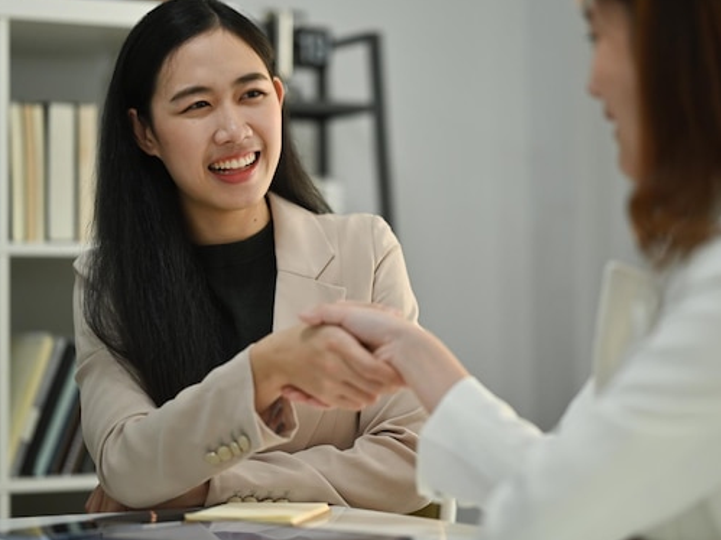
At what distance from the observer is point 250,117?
3759mm

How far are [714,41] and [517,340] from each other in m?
6.97

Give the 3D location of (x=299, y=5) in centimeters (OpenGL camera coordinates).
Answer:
(-20, 89, -826)

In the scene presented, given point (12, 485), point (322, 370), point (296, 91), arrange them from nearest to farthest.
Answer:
point (322, 370), point (12, 485), point (296, 91)

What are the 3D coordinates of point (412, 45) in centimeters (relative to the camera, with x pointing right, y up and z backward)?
(18, 78, -860)

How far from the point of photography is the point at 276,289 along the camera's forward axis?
364 centimetres

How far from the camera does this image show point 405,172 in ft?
28.1

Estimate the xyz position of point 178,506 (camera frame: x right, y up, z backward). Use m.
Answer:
(-0.24, -0.31, -3.23)

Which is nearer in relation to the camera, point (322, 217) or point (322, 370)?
point (322, 370)

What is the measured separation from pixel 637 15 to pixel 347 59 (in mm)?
6456

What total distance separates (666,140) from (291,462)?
145 centimetres

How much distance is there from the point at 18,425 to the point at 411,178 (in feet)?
11.5

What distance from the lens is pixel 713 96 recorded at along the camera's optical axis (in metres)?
1.88

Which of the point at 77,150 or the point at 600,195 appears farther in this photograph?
the point at 600,195

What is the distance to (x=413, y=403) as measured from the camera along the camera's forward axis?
355 cm

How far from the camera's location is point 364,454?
3.34m

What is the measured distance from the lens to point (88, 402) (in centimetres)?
348

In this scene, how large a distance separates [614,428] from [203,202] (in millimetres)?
2160

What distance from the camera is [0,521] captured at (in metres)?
2.82

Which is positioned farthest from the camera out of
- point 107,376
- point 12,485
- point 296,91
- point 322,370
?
point 296,91

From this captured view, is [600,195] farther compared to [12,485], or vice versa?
[600,195]

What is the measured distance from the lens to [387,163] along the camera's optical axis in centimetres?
790

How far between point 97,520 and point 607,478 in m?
1.12
